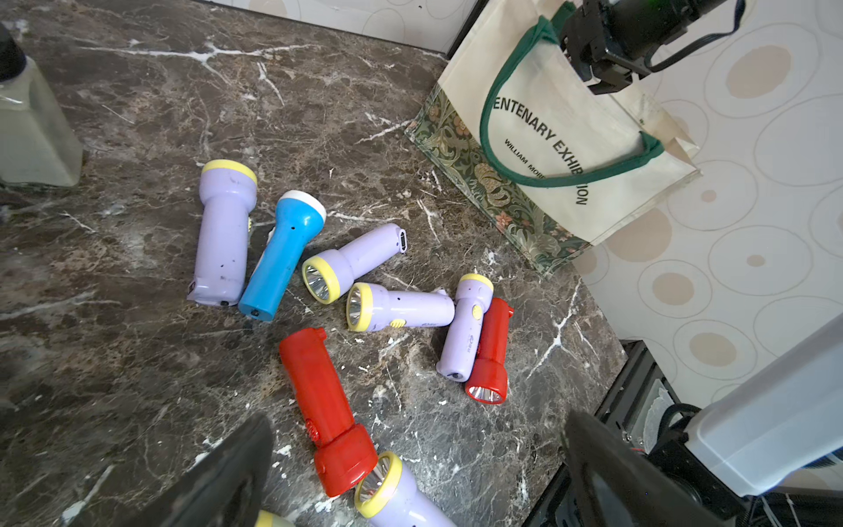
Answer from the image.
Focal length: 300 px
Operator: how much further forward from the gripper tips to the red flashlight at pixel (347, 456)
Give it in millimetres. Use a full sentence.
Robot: Only counting the approach direction, the red flashlight at pixel (347, 456) is forward of the fingertip plane by 76 millimetres.
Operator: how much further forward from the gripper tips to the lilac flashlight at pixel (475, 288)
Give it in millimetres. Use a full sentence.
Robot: Only counting the approach direction, the lilac flashlight at pixel (475, 288) is forward of the fingertip plane by 248 millimetres.
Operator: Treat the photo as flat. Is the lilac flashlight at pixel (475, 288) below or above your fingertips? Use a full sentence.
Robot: The lilac flashlight at pixel (475, 288) appears above the fingertips in the photo.
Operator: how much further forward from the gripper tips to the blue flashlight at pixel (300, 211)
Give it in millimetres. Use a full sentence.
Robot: Only counting the approach direction, the blue flashlight at pixel (300, 211) is forward of the fingertip plane by 212 millimetres.
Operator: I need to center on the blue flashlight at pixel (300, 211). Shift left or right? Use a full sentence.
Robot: The blue flashlight at pixel (300, 211) lies to the gripper's left.
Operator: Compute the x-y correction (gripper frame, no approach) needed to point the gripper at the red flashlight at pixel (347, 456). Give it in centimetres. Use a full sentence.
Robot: The alignment correction needed for the red flashlight at pixel (347, 456) in the gripper's frame is 5.3 centimetres to the left and 13.6 centimetres down.
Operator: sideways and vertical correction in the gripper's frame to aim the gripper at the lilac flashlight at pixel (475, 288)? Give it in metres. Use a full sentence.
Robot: To center the lilac flashlight at pixel (475, 288) on the tool axis, the gripper moves 0.072 metres to the right and 0.102 metres down.
